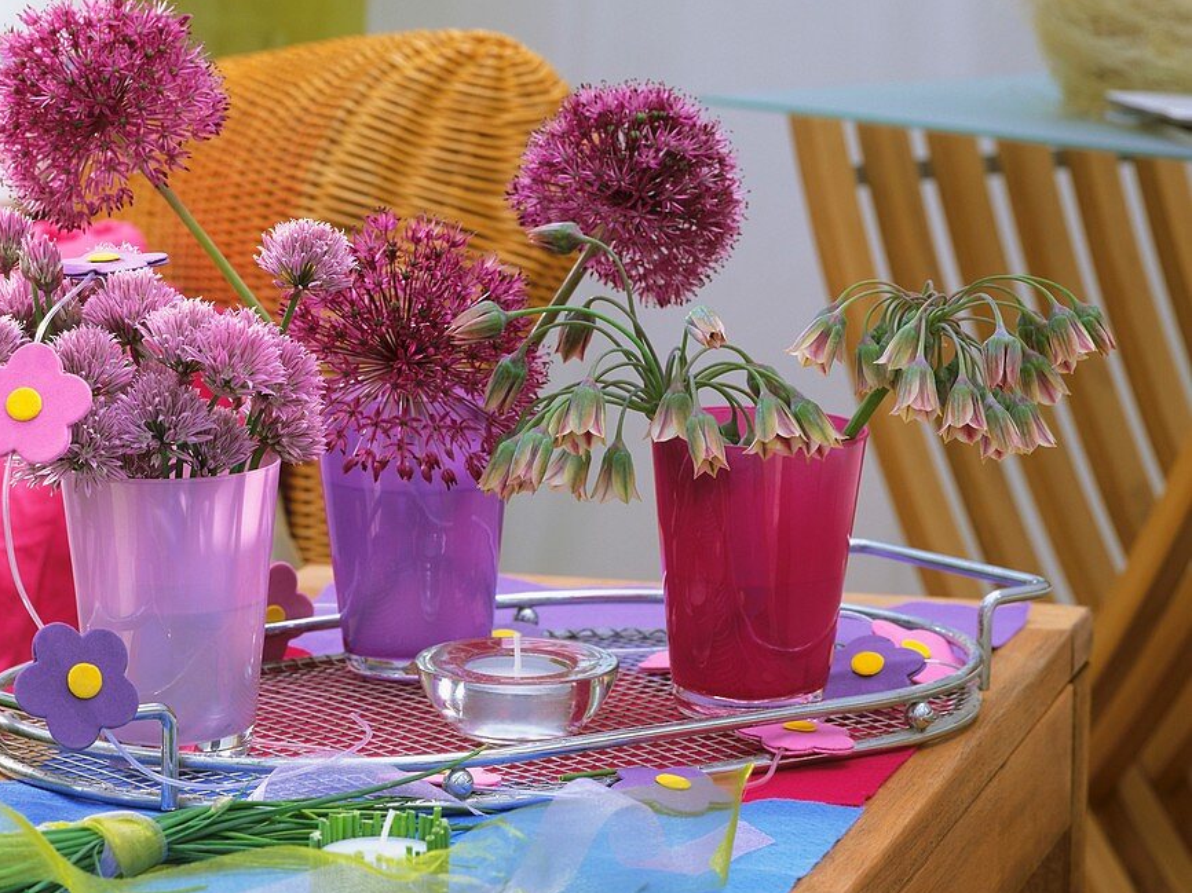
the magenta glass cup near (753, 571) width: 7.2 cm
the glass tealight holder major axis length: 7.5 cm
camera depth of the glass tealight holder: 117.6 cm
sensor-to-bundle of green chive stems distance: 107.1 cm
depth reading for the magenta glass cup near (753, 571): 119.3 cm
